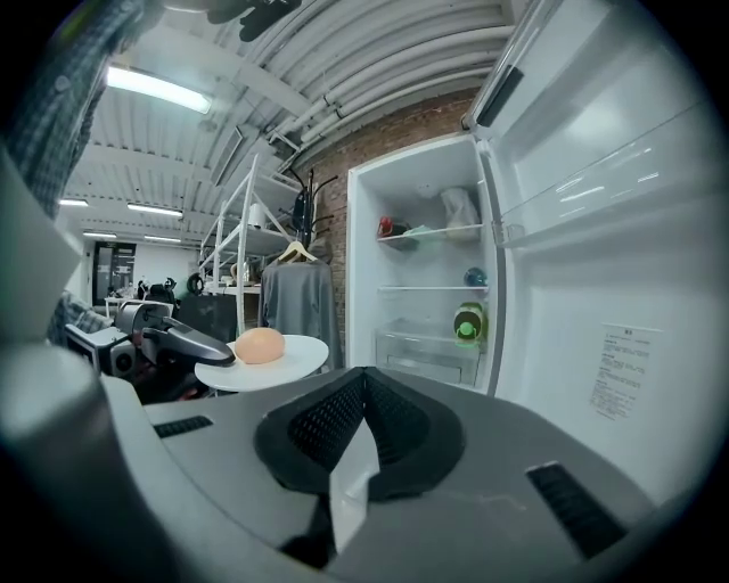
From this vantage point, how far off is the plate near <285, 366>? 168 mm
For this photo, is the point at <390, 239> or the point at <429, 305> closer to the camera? the point at <390, 239>
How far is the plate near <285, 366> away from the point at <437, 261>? 831 mm
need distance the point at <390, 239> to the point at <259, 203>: 1039 mm
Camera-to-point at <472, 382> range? 453 mm
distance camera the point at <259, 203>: 1061 mm
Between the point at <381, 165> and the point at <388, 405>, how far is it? 661 mm
